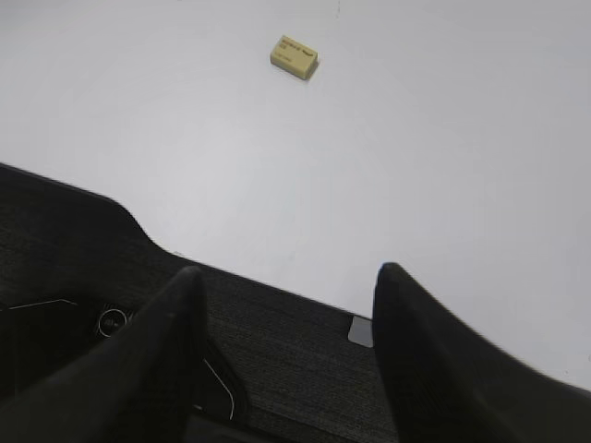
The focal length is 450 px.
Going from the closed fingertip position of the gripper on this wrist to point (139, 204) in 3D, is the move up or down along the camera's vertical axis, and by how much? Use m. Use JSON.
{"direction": "up", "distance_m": 0.026}

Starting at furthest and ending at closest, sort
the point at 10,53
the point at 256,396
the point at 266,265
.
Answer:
the point at 256,396 → the point at 10,53 → the point at 266,265

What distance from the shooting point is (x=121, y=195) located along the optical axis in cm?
32.6

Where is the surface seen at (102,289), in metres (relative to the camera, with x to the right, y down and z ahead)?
(-0.420, 0.183, 0.986)

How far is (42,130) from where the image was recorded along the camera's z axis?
1.106 feet

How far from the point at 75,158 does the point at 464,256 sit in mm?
289

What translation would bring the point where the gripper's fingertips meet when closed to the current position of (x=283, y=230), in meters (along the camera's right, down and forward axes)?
(-0.009, -0.007, 0.202)

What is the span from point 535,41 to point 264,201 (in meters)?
0.260

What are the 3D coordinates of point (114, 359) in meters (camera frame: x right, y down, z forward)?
(-0.031, 0.026, 0.076)

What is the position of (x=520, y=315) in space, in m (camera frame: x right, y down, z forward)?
(0.153, 0.076, 0.313)

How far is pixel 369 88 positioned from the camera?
0.358 metres

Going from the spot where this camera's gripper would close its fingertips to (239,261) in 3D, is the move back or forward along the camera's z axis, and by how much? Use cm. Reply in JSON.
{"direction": "forward", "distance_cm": 19.5}

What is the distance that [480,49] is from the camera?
1.219ft

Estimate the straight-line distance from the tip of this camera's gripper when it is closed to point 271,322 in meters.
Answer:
0.920

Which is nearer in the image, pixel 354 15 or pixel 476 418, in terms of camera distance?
pixel 476 418

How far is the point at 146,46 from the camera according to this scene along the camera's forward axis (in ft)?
1.182

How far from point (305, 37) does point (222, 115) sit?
3.77 inches

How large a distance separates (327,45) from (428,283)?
0.663ft

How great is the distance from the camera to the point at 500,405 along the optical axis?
0.063 m

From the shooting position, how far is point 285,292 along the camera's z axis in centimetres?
31.7

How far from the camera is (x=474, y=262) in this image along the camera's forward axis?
32.2 centimetres

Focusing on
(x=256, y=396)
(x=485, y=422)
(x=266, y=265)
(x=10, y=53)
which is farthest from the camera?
(x=256, y=396)

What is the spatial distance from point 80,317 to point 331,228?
0.715 metres

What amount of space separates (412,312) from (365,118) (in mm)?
274

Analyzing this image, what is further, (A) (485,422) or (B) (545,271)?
(B) (545,271)

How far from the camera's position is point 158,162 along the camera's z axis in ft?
1.096

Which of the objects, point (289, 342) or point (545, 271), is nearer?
point (545, 271)
